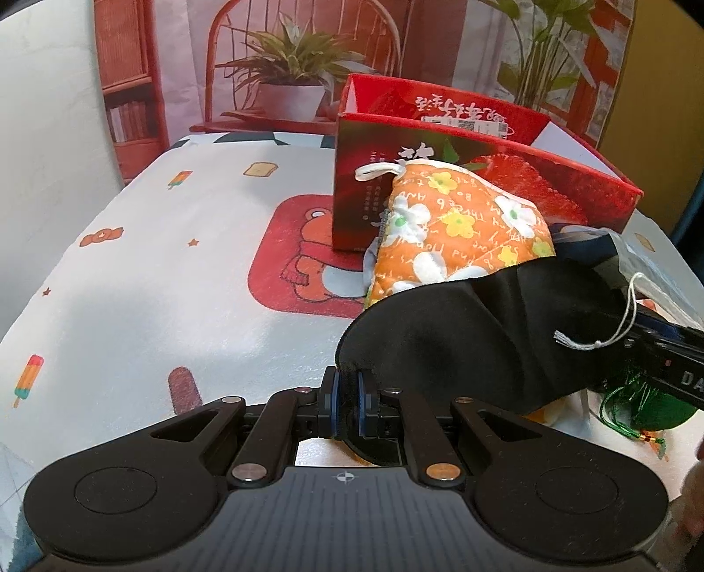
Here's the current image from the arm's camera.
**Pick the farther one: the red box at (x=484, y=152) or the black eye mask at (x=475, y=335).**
the red box

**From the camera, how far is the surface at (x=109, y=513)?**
~0.038m

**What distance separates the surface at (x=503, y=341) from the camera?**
~0.154m

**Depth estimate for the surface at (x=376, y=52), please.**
~0.540m

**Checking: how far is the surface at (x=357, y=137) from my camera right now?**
~0.224m

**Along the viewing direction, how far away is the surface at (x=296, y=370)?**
~0.217m

